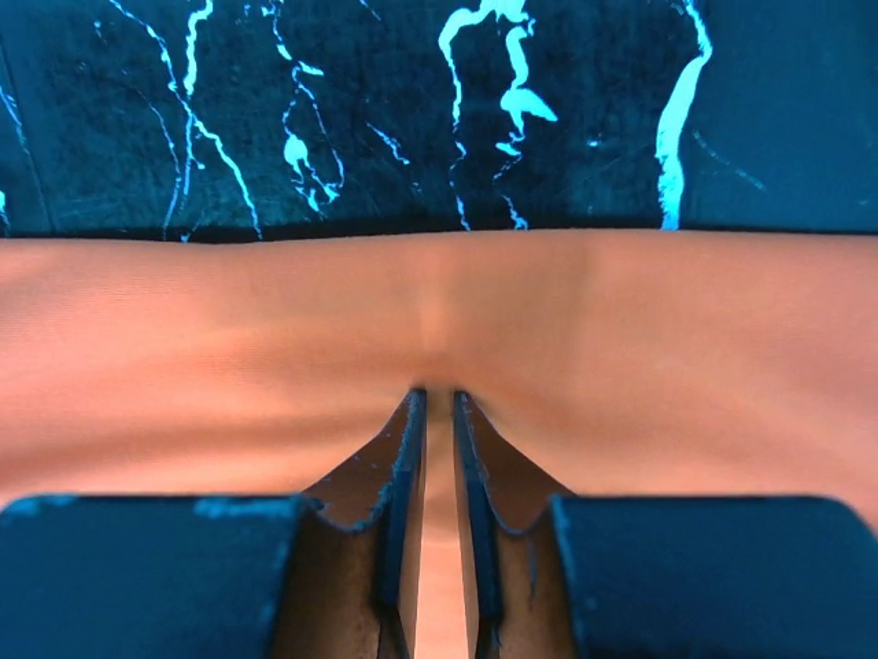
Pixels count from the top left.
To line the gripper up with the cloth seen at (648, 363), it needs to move 5.6 centimetres right.
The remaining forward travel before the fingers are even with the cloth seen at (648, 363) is 0.5 centimetres.
